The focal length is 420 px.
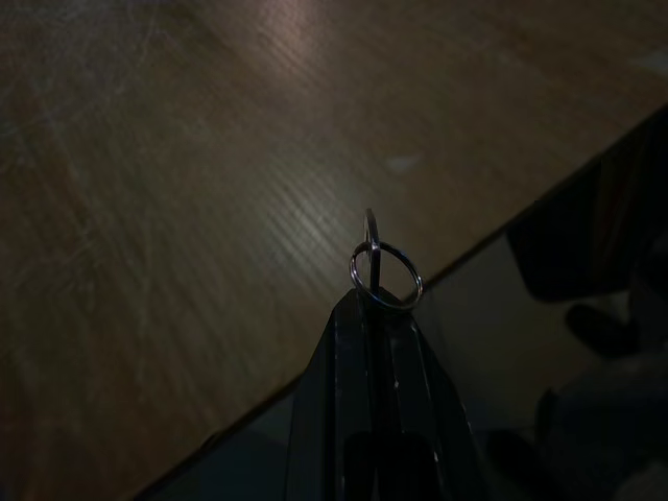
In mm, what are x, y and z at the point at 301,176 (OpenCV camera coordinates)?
(-13, -28, 160)

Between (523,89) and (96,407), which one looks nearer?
(96,407)

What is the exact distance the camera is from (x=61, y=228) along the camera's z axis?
16.4 centimetres

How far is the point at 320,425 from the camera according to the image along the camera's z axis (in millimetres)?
68

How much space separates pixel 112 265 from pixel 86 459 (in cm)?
6.5

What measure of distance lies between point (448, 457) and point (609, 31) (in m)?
0.198

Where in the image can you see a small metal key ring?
(383,273)

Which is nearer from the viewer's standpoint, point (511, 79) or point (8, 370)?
point (8, 370)

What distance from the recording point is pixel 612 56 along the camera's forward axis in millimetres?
170

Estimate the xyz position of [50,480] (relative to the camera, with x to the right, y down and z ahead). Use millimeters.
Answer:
(-79, 64, 114)

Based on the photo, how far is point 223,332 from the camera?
13.0cm

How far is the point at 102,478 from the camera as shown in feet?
0.368

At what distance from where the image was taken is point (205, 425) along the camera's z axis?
11.7 centimetres

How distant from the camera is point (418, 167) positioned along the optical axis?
6.08 inches

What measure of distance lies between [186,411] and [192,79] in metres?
0.159

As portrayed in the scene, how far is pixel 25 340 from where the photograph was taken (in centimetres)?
13.9

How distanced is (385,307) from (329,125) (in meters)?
0.109

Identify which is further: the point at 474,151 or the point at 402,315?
the point at 474,151
